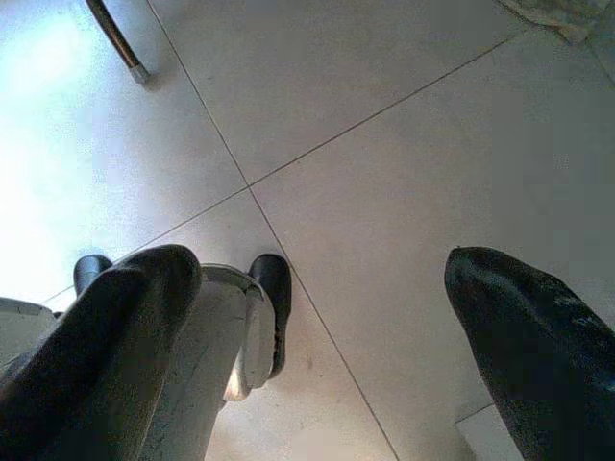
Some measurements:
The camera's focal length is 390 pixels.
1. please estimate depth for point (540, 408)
6.7 cm
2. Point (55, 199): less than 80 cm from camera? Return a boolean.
true
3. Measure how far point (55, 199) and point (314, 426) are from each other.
55.0 cm
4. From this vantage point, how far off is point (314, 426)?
61.5 cm
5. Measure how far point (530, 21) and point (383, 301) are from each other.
49.9 cm
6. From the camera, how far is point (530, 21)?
61.3 cm
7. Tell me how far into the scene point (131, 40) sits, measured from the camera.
61.2 cm
